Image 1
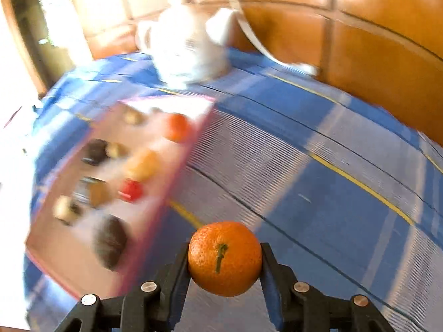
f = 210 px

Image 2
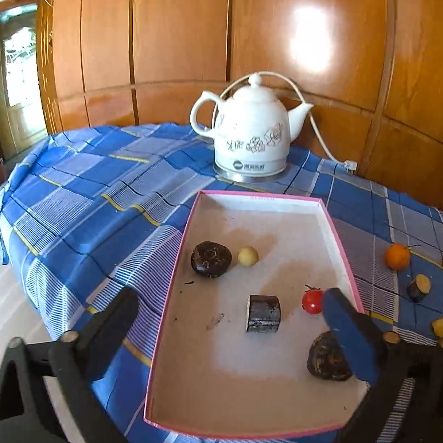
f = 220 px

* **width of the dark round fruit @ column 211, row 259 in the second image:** 4.3cm
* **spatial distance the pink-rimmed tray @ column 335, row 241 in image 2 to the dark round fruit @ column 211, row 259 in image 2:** 15.4cm
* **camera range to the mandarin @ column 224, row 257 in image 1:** 9.1cm
